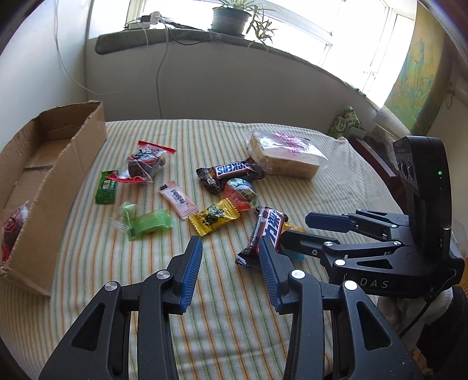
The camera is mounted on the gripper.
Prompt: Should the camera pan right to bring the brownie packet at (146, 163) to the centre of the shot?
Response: no

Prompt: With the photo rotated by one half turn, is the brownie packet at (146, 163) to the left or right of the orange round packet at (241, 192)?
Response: right

